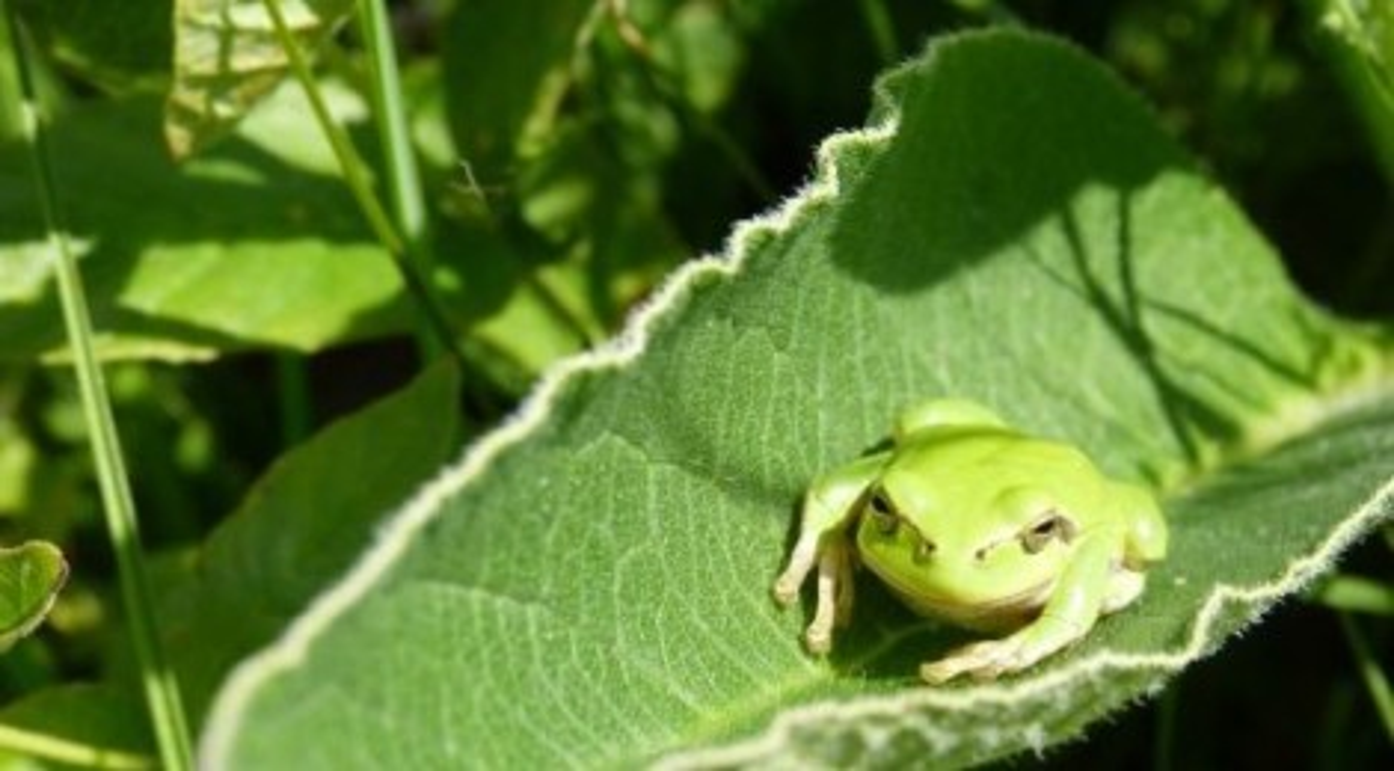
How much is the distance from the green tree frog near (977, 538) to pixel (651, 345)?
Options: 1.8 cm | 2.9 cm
2.9 cm
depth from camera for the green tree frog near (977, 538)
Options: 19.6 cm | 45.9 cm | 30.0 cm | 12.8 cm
19.6 cm
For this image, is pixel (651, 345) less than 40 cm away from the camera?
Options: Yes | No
Yes
